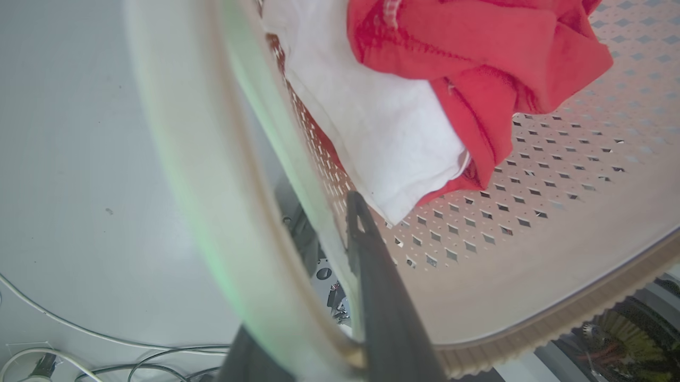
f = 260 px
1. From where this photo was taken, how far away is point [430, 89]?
5.7 in
